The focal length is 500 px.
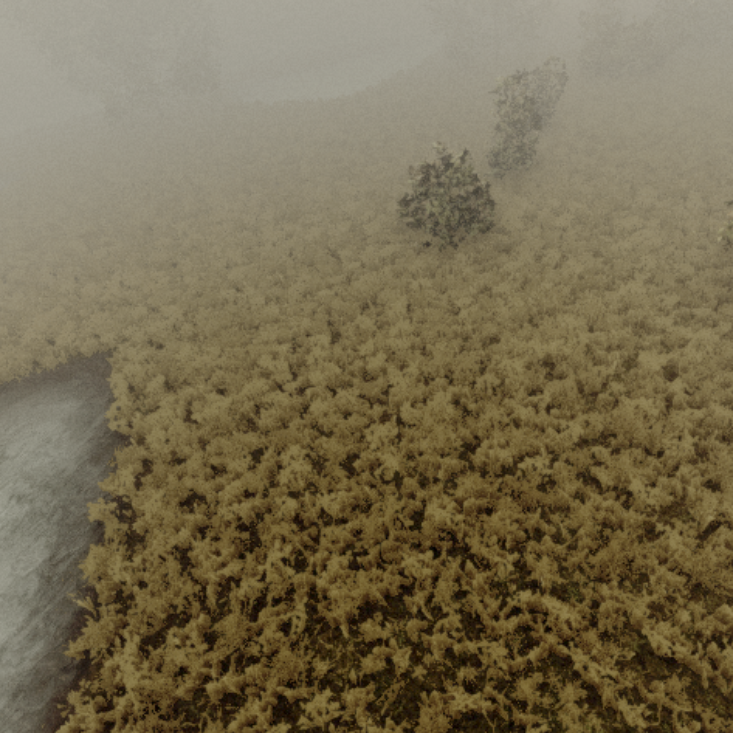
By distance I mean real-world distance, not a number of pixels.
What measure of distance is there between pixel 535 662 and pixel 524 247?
1136 cm

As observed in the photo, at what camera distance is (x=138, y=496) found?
10038 mm

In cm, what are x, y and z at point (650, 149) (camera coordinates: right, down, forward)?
(1186, -909, 1981)

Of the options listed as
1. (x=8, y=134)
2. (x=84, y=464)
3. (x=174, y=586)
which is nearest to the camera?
(x=174, y=586)

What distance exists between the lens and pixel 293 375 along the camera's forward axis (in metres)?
12.6

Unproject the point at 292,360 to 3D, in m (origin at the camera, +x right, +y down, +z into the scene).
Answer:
(-1.85, -0.18, 12.63)

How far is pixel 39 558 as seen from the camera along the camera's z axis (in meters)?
9.68

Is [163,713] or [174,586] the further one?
[174,586]

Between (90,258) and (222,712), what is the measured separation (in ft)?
59.7

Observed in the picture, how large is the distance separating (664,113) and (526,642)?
89.8 ft

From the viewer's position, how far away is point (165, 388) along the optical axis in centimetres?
1304

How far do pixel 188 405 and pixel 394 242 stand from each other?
8.83m

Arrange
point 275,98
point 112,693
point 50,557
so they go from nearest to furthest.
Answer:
point 112,693
point 50,557
point 275,98

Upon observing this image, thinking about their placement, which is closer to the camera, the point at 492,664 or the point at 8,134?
the point at 492,664

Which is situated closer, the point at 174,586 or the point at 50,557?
the point at 174,586

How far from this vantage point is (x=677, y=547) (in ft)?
23.3

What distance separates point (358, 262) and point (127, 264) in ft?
30.6

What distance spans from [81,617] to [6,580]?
212 centimetres

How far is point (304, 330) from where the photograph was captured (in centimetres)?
1383
